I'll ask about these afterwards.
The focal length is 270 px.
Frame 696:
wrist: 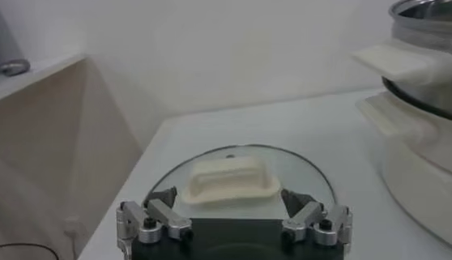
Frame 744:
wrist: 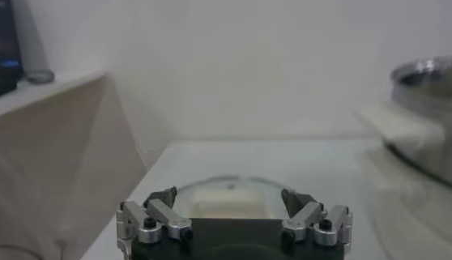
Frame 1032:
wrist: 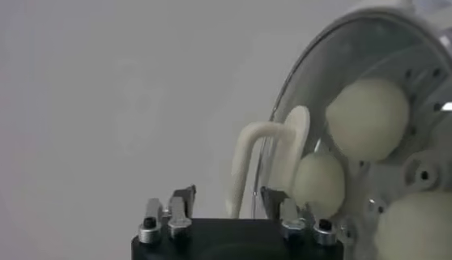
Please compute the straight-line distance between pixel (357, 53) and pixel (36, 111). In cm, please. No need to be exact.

57 cm

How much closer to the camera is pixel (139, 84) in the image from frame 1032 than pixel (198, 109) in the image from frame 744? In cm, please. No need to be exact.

17 cm

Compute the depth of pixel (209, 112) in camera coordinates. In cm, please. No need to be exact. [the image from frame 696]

68 cm

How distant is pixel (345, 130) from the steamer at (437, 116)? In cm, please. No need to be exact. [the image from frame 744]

43 cm

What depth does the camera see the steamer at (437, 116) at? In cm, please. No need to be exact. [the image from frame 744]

23 cm

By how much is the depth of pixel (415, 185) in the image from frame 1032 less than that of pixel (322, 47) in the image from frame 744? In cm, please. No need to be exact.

38 cm

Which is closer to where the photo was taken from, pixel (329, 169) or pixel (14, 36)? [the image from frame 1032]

pixel (329, 169)

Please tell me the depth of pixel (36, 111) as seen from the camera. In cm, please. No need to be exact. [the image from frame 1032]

52 cm

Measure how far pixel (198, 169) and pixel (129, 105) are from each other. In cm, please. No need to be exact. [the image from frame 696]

43 cm

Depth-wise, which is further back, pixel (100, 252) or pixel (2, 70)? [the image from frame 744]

pixel (2, 70)

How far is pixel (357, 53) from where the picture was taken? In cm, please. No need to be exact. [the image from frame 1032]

26 cm

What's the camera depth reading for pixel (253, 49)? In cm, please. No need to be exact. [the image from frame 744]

62 cm

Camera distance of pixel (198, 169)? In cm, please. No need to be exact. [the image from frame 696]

36 cm

